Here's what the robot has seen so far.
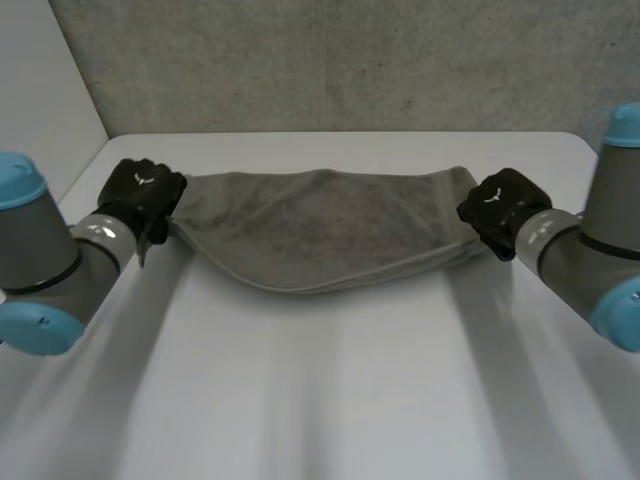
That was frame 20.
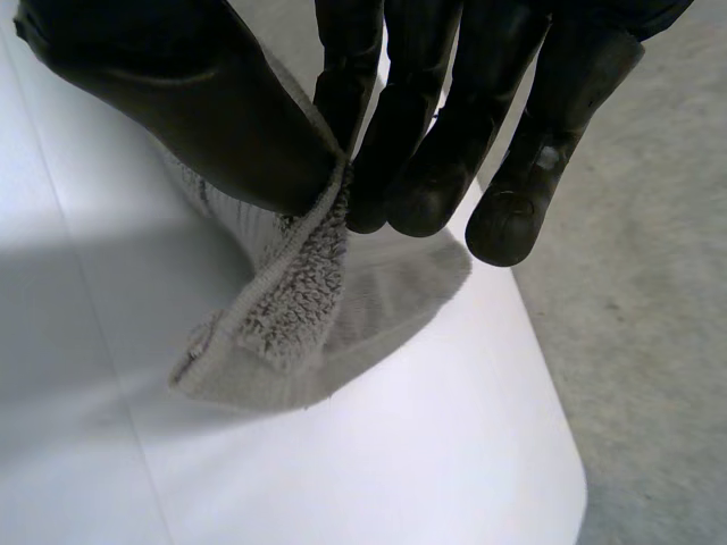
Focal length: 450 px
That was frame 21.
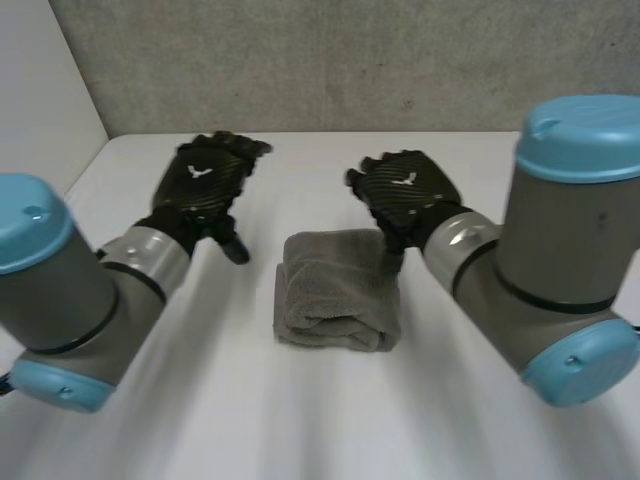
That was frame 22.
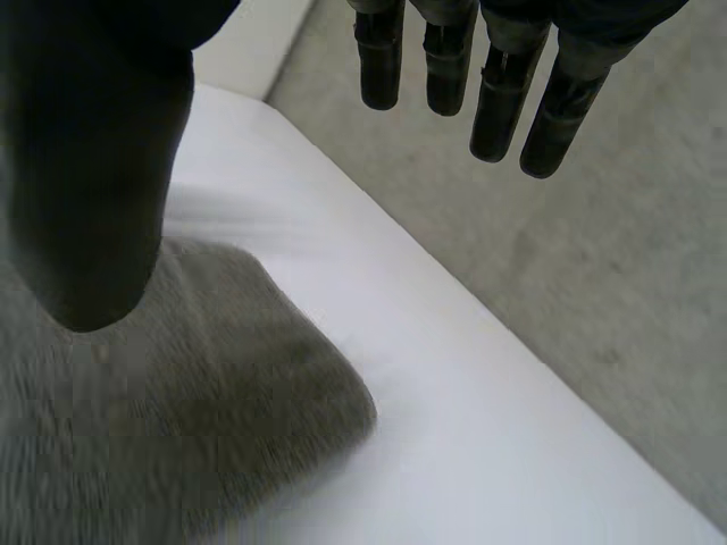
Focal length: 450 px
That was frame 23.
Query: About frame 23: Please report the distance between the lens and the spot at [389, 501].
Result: The spot at [389, 501] sits about 303 millimeters away.
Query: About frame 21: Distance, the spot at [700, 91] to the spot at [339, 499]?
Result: Around 552 millimeters.
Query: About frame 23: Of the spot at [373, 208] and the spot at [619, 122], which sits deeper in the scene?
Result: The spot at [373, 208] sits farther back.
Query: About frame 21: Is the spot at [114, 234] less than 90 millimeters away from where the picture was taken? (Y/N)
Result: N
